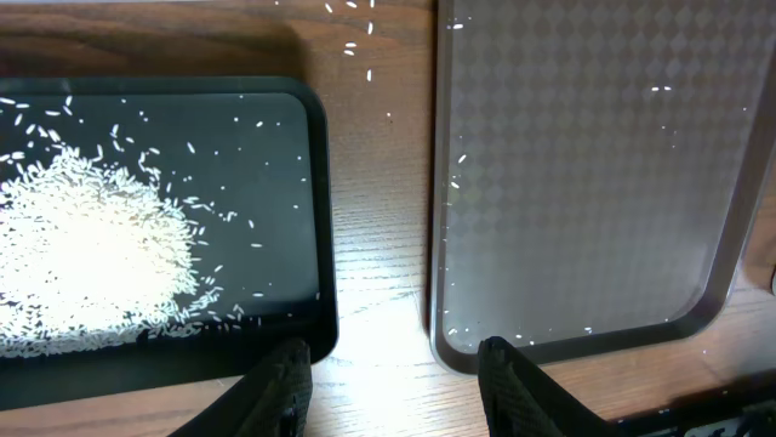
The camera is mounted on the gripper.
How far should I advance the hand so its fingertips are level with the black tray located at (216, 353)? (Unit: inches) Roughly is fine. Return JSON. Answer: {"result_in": 5}
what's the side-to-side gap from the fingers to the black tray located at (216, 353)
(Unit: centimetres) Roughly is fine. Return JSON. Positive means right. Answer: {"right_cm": -12}
